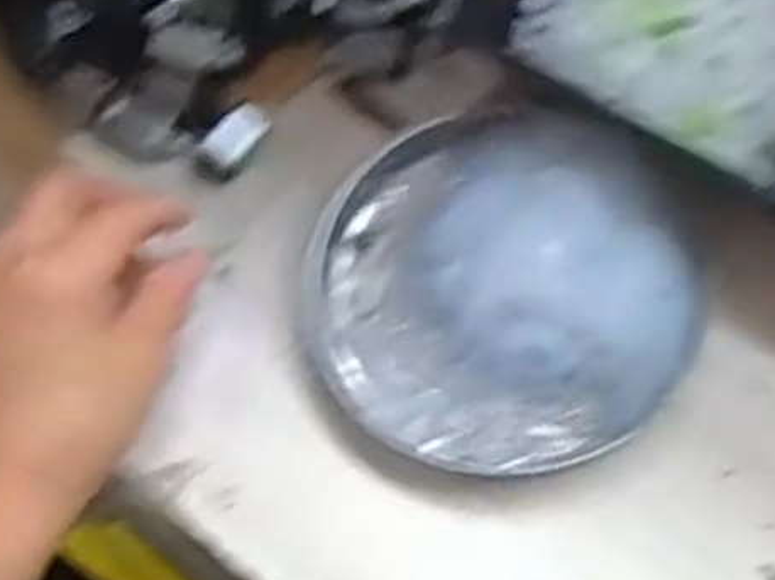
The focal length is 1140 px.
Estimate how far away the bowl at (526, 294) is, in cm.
42.7
